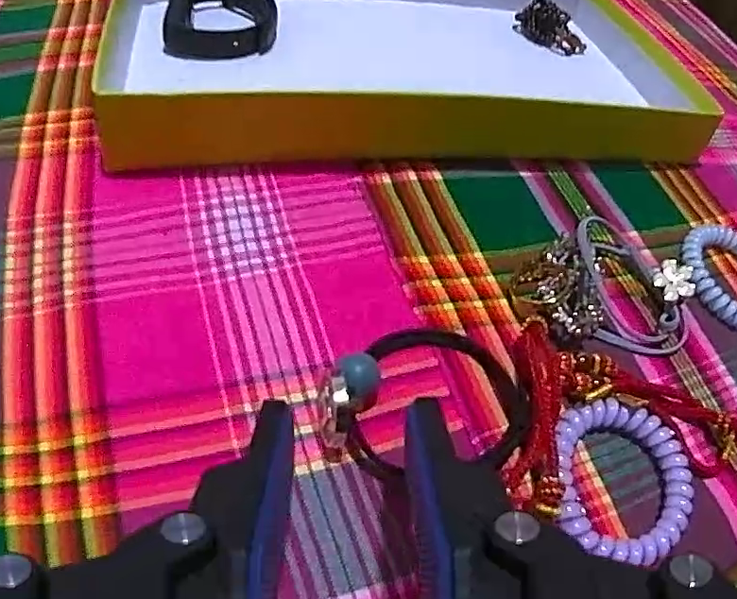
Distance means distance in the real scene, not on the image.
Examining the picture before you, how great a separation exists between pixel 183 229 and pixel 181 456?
0.254ft

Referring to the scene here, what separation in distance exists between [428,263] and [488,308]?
2.5cm

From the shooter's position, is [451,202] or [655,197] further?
[655,197]

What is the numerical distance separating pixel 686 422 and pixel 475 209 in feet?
0.356

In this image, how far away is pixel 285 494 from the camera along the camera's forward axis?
10.1 cm

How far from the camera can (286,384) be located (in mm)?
157

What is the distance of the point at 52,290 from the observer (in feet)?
0.524

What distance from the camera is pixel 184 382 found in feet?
0.499

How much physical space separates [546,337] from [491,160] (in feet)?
0.317

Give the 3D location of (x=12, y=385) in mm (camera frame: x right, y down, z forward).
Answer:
(-99, 25, 139)

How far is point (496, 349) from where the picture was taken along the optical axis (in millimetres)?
176

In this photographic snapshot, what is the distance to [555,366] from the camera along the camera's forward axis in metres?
0.156

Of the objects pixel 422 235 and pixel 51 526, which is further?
pixel 422 235

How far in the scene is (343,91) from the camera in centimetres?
18.5

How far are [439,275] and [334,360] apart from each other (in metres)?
0.054

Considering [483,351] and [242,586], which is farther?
[483,351]

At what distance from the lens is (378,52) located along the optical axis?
26.7 cm

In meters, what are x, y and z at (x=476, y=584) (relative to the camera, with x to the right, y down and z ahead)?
(0.015, 0.039, 0.072)

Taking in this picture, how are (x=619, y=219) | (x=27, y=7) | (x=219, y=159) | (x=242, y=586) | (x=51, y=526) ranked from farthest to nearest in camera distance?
(x=27, y=7) > (x=619, y=219) > (x=219, y=159) > (x=51, y=526) > (x=242, y=586)

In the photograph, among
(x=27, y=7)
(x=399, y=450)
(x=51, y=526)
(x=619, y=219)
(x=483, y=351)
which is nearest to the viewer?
(x=51, y=526)

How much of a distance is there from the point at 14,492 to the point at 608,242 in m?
0.219

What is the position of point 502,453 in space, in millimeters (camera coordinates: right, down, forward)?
(35, 41, 147)

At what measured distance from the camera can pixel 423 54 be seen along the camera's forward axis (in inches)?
10.78
